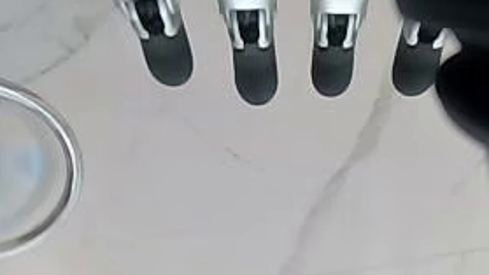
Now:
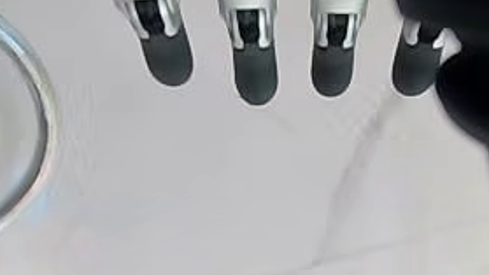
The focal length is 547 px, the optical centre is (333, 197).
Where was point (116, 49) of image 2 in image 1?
[132, 117]
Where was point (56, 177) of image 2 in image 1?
[77, 209]
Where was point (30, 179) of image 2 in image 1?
[57, 214]
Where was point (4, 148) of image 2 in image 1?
[41, 185]
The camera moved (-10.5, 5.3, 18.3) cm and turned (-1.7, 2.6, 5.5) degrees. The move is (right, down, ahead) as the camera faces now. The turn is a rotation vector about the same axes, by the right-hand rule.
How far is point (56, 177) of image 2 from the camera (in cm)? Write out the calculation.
In image 1: (77, 209)
Lens distortion: small
With the camera's turn undone = (77, 209) rotated by (1.7, -2.6, -5.5) degrees = (48, 219)
Disparity in y = 219 - 177 = 42 px
Pixels from centre = 219 - 197 = 22 px
Depth = (focal length · move down - pixels from centre · move ahead) / disparity = (547 · 5.3 - 22 · 18.3) / 42 = (2899.1 - 402.6) / 42 = 2496.5 / 42 = 59.4 cm
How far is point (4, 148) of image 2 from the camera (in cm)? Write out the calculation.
In image 1: (41, 185)
Lens distortion: small
With the camera's turn undone = (41, 185) rotated by (1.7, -2.6, -5.5) degrees = (8, 198)
Disparity in y = 198 - 148 = 50 px
Pixels from centre = 198 - 197 = 1 px
Depth = (focal length · move down - pixels from centre · move ahead) / disparity = (547 · 5.3 - 1 · 18.3) / 50 = (2899.1 - 18.3) / 50 = 2880.8 / 50 = 57.6 cm
